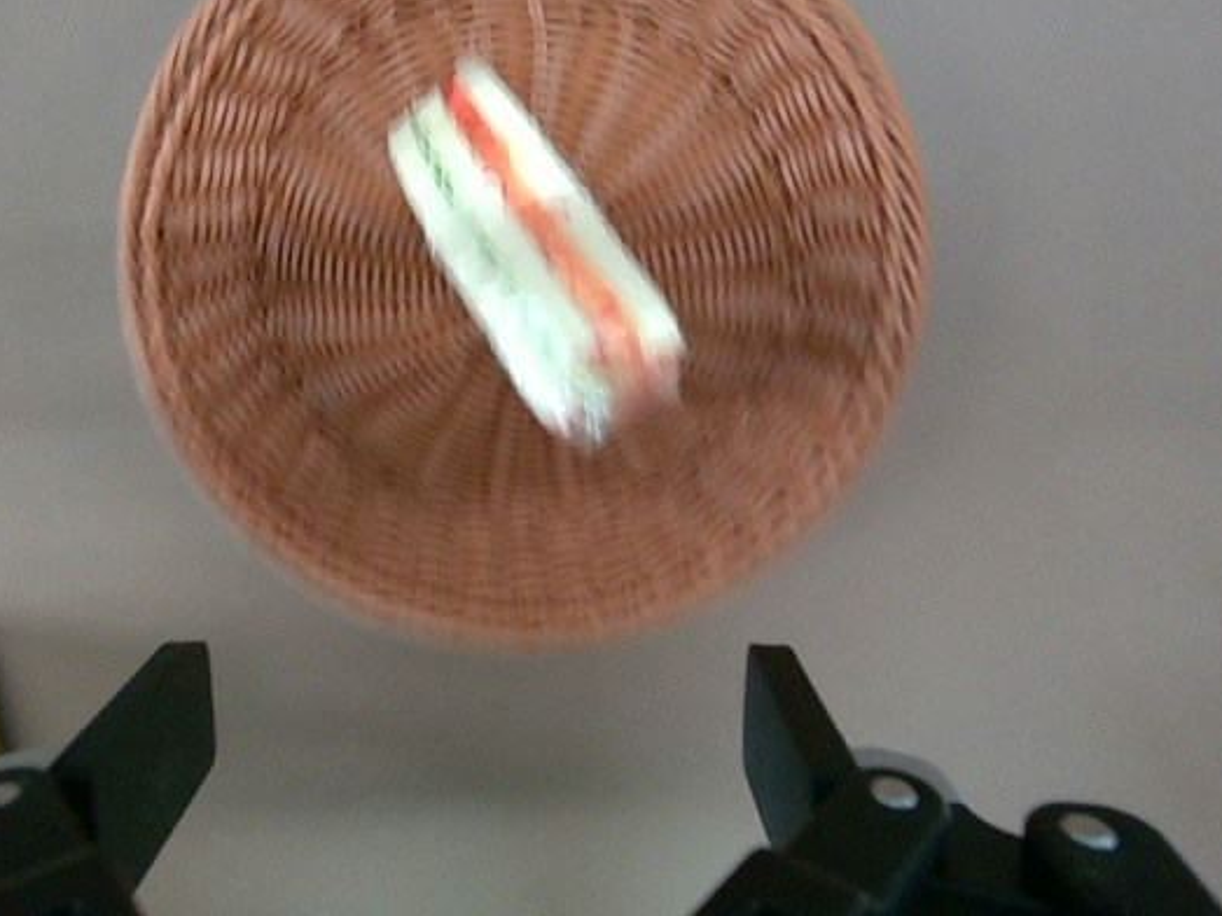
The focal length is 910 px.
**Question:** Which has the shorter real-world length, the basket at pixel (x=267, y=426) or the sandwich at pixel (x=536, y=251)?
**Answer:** the sandwich

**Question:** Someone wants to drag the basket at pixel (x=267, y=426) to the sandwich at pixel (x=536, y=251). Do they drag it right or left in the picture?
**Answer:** right

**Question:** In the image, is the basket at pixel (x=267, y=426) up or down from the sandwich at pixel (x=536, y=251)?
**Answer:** down

